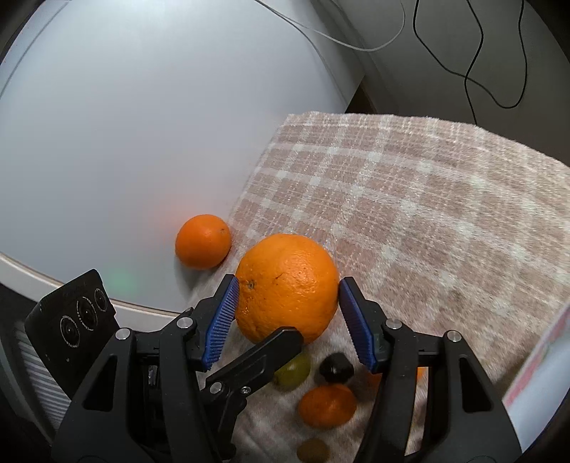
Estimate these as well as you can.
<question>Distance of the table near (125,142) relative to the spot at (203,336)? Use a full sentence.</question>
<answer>The spot at (203,336) and the table near (125,142) are 9.1 in apart.</answer>
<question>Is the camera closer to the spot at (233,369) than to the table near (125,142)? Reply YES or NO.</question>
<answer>YES</answer>
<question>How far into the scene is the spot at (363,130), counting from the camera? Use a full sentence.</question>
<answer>From the viewpoint of this photo, the spot at (363,130) is 7.8 in away.</answer>
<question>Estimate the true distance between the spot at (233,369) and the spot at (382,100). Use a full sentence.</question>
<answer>The spot at (233,369) and the spot at (382,100) are 23.6 in apart.</answer>
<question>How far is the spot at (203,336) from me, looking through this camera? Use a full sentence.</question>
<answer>The distance between the lens and the spot at (203,336) is 2.9 in.</answer>
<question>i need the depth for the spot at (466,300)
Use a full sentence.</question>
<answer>From the look of it, the spot at (466,300) is 3.9 in from the camera.</answer>
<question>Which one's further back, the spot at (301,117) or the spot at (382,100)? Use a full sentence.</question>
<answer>Of the spot at (301,117) and the spot at (382,100), the one farther from the camera is the spot at (382,100).</answer>
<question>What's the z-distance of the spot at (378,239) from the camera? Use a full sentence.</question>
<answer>The distance between the camera and the spot at (378,239) comes out to 6.2 in.</answer>
